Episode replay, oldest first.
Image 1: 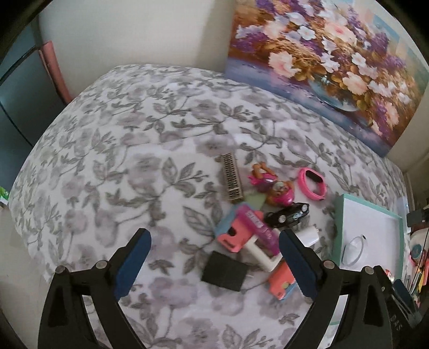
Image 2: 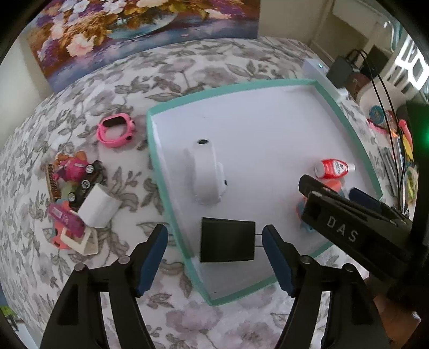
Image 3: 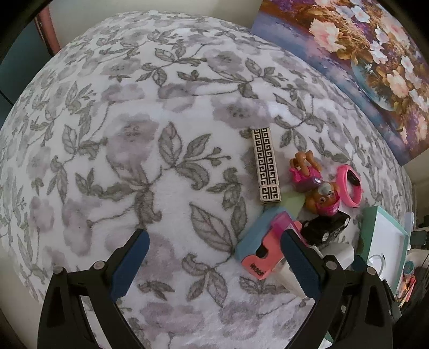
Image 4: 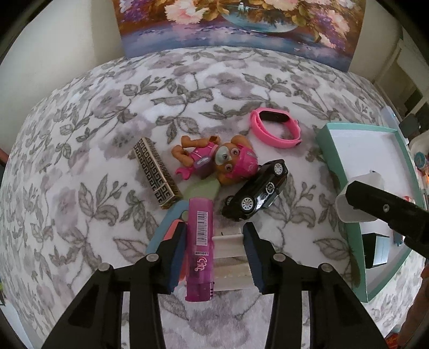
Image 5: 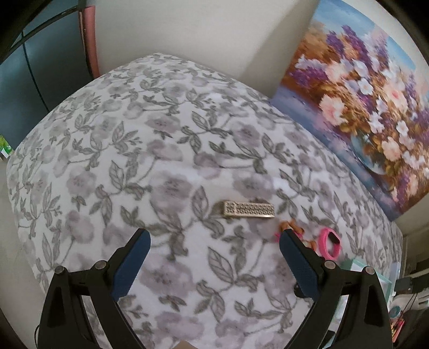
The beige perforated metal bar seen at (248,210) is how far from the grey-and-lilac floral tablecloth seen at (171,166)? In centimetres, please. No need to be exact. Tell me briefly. Looks like 14 cm.
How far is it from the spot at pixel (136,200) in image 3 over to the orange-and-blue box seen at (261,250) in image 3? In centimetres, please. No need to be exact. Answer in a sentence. The distance is about 13 cm.
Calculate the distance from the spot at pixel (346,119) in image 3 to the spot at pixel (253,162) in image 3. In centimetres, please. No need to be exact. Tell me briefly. Around 24 cm.
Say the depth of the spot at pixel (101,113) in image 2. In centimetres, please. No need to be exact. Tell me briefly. Depth: 22 cm.
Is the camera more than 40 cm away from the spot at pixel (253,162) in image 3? No
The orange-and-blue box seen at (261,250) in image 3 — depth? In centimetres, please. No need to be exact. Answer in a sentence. The depth is 14 cm.
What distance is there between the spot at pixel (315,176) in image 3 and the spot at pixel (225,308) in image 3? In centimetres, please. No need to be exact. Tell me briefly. Straight line: 17 cm.
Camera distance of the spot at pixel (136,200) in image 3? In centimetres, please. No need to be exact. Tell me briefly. Maybe 15 cm.
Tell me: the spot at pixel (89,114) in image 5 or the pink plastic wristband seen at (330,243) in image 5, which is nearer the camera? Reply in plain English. Looks like the pink plastic wristband seen at (330,243) in image 5.
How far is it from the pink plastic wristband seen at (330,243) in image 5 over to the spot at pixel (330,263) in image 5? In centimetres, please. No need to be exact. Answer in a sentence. I get 25 cm.
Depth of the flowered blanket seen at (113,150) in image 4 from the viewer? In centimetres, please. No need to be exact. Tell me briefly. Close to 18 cm.
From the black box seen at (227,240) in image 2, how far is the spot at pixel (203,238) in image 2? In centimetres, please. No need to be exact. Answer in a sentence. I'd say 2 cm.
